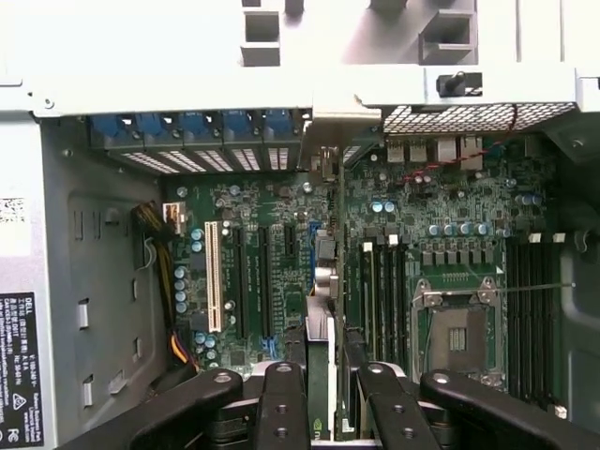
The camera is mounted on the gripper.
What's the depth to point (93, 290)? I need it in mm. Roughly is fine. Leave out the unit.
188
How much distance separates the camera from point (17, 56)? I need it in mm. Roughly is fine. Leave out the unit.
303
distance camera point (420, 132)
I need it in mm. Roughly is fine. Leave out the unit.
265
Going by depth from the camera, is the open processor socket at (455, 329) the nearer one relative to point (112, 368)?
No.
